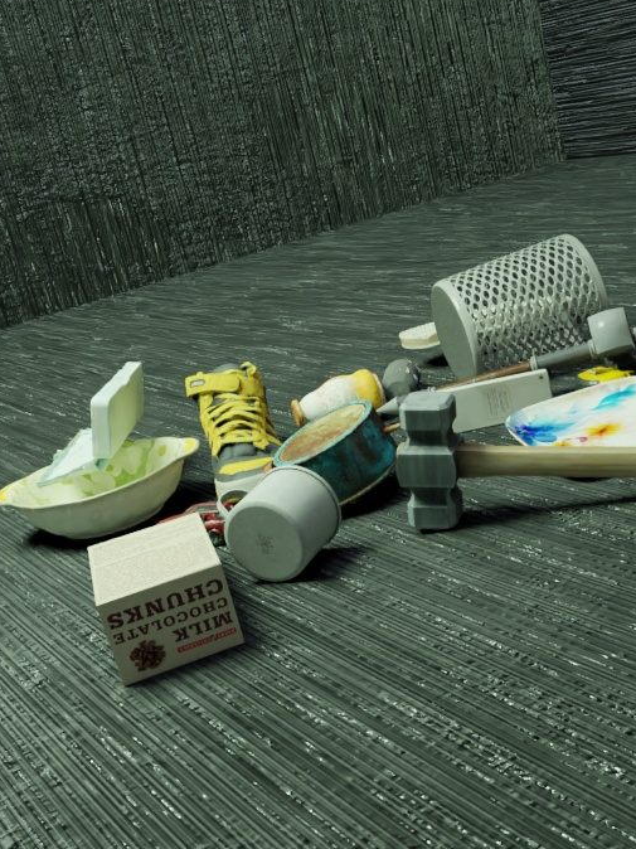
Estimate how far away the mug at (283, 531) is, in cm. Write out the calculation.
Edge pixels: (323, 478), (243, 568)
Actual span parallel to the image plane ~ 10.6 cm
Span in pixels = sqrt((323 - 243)**2 + (568 - 478)**2) = 120 px
Focal length ~ 1160 px
Depth = focal length * actual span / span in pixels = 1160 * 10.6 / 120 = 102.5 cm
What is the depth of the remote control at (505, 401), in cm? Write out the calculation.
Edge pixels: (455, 410), (551, 389)
Actual span parallel to the image plane ~ 11.0 cm
Span in pixels = sqrt((551 - 455)**2 + (410 - 389)**2) = 98 px
Depth = focal length * actual span / span in pixels = 1160 * 11.0 / 98 = 130.2 cm
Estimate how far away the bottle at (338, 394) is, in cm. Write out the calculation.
Edge pixels: (290, 408), (381, 385)
Actual span parallel to the image plane ~ 11.3 cm
Span in pixels = sqrt((381 - 290)**2 + (408 - 385)**2) = 94 px
Depth = focal length * actual span / span in pixels = 1160 * 11.3 / 94 = 139.4 cm
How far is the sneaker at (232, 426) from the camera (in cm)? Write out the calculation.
Edge pixels: (200, 371), (237, 501)
Actual span parallel to the image plane ~ 15.0 cm
Span in pixels = sqrt((237 - 200)**2 + (501 - 371)**2) = 135 px
Depth = focal length * actual span / span in pixels = 1160 * 15.0 / 135 = 128.9 cm
